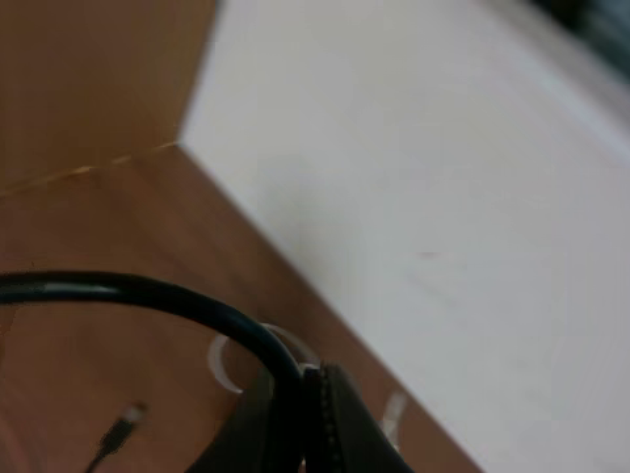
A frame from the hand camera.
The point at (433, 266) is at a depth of 45.6 cm.
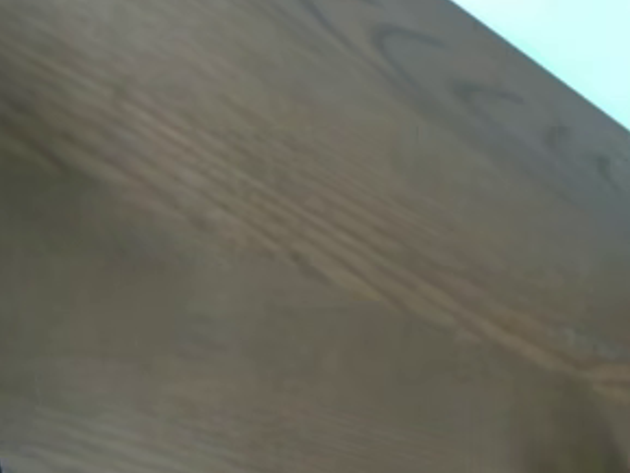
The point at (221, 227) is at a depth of 47.3 cm.
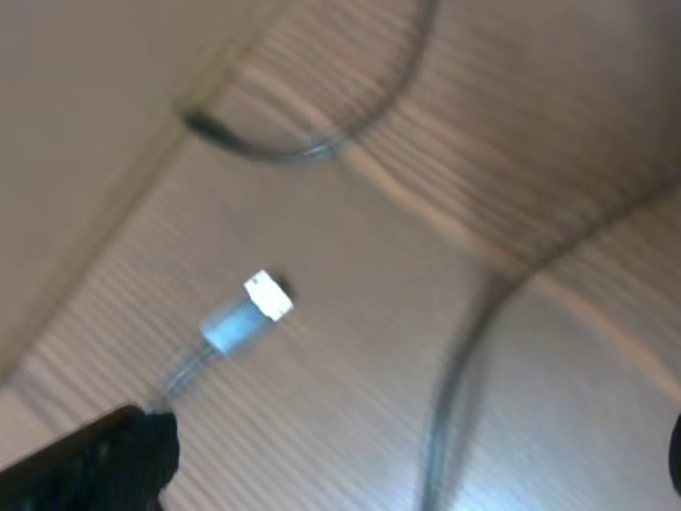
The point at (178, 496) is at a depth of 28.2 cm.
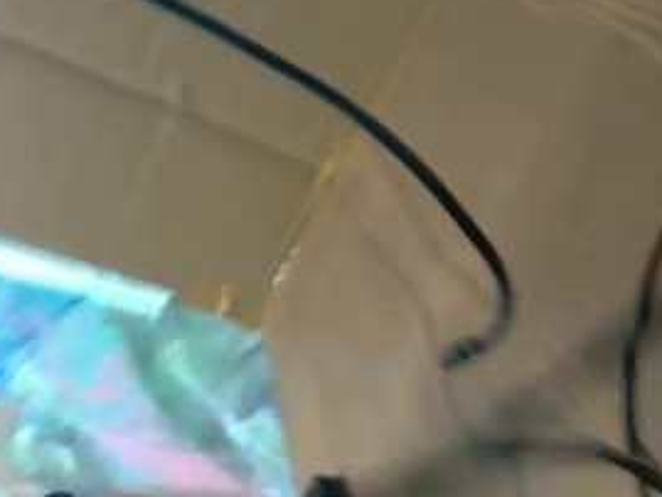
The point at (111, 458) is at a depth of 102.7 cm.
